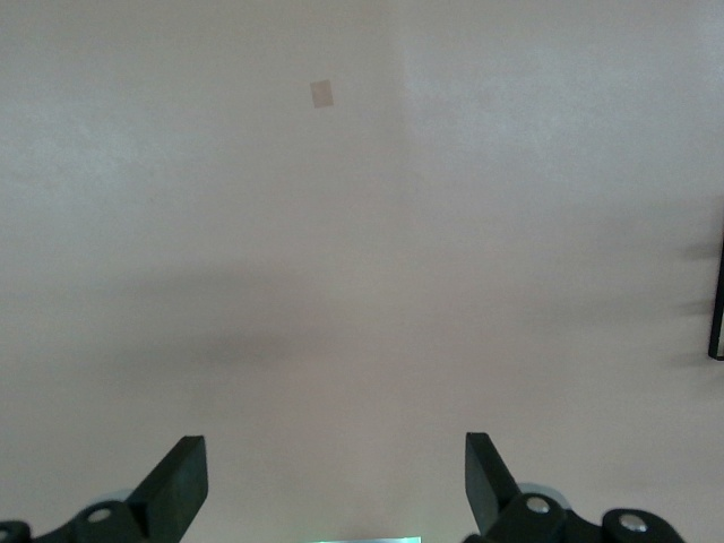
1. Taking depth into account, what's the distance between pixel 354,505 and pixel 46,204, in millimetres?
590 mm.
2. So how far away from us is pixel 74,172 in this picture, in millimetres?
547 mm.
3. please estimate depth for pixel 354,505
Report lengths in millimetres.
648 mm.
